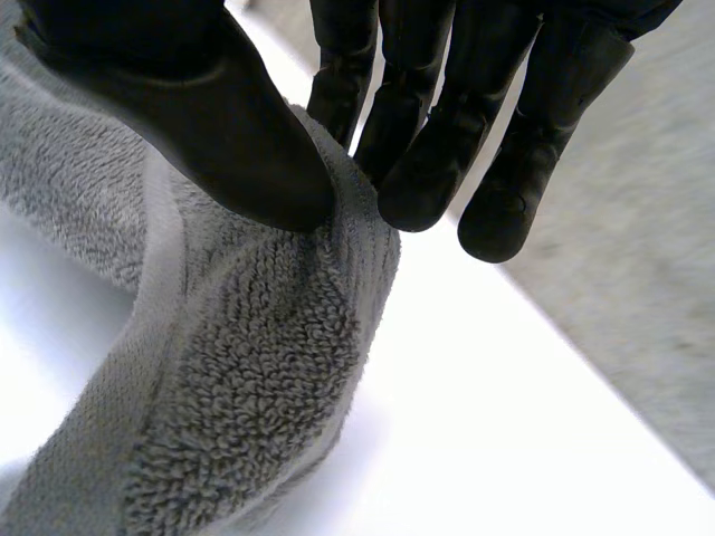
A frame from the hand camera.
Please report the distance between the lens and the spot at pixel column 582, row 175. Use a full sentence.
The spot at pixel column 582, row 175 sits 588 millimeters from the camera.

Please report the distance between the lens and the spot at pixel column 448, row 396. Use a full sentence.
The spot at pixel column 448, row 396 sits 448 millimeters from the camera.

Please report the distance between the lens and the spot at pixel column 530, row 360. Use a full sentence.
The spot at pixel column 530, row 360 sits 552 millimeters from the camera.

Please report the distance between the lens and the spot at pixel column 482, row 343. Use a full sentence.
The spot at pixel column 482, row 343 sits 526 millimeters from the camera.

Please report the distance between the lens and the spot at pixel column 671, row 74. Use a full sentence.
The spot at pixel column 671, row 74 sits 509 millimeters from the camera.

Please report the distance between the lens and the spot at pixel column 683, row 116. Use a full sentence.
The spot at pixel column 683, row 116 sits 509 millimeters from the camera.

